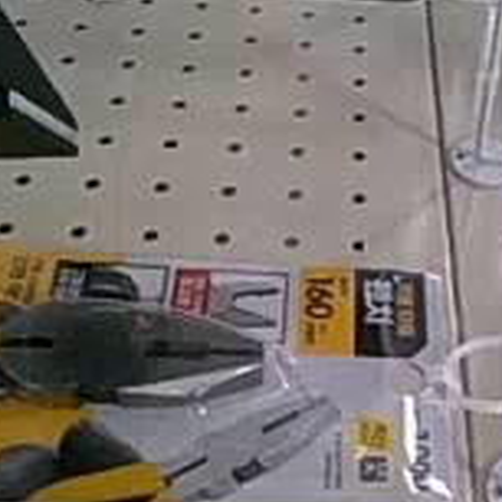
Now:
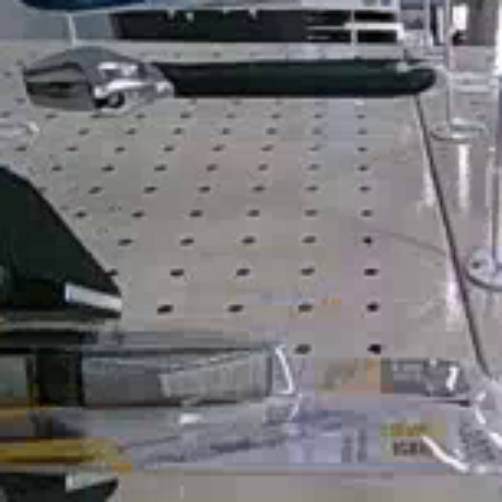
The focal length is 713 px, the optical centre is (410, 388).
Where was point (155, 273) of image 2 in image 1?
[148, 143]
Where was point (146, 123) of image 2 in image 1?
out of view
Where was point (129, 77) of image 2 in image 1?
out of view
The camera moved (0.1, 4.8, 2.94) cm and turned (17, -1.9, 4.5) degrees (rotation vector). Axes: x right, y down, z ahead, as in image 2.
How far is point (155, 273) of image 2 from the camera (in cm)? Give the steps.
In image 1: (148, 143)
Lens distortion: small
With the camera's turn undone = (148, 143) rotated by (-17, 1.9, -4.5) degrees = (178, 384)
Parallax in y = 384 - 273 = 111 px
Pixels from centre = 384 - 388 = -4 px
Depth = (focal length * move down - pixels from centre * move ahead) / parallax = (713 * 4.8 - (-4) * 2.94) / 111 = (3422.4 - (-11.76)) / 111 = 3434.16 / 111 = 30.9 cm
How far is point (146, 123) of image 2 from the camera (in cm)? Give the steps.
In image 1: out of view, so can't triangulate
Estimated depth ~ 45.5 cm
